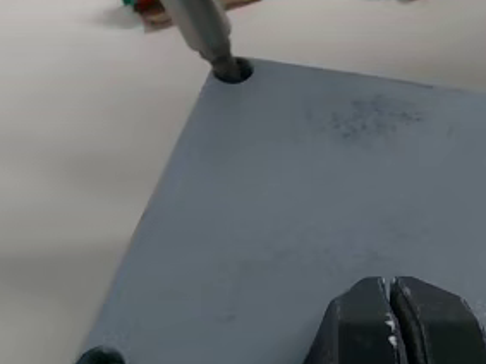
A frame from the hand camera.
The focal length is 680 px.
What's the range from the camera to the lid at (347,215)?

From the viewpoint of this photo, the lid at (347,215) is 11.5 cm away.

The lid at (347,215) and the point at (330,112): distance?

The straight-line distance between the lid at (347,215) and the point at (330,112) is 2.5 cm.

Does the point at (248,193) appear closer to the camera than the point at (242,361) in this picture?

no

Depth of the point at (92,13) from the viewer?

Seen from the camera, the point at (92,13) lies at a depth of 24.2 cm.

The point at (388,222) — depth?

The distance from the camera to the point at (388,222) is 11.3 cm.

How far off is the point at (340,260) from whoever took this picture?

Looking through the camera, the point at (340,260) is about 10.9 cm away.

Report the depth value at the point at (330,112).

From the viewpoint of this photo, the point at (330,112) is 13.0 cm away.

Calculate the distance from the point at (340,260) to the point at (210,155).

The point at (340,260) and the point at (210,155) sit about 3.2 cm from each other.

